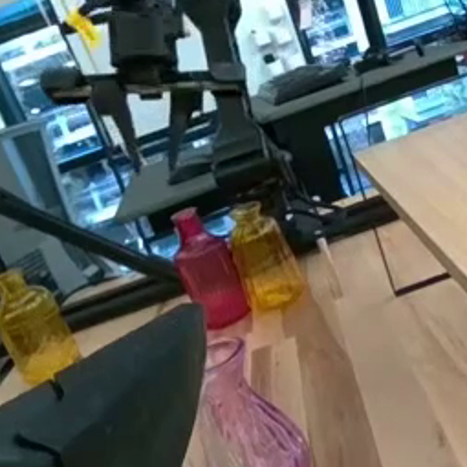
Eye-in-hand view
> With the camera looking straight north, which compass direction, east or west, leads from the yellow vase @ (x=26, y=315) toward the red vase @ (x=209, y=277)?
east
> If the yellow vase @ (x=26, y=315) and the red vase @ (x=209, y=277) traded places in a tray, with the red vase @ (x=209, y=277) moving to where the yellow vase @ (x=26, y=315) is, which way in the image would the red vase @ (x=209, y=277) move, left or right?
left
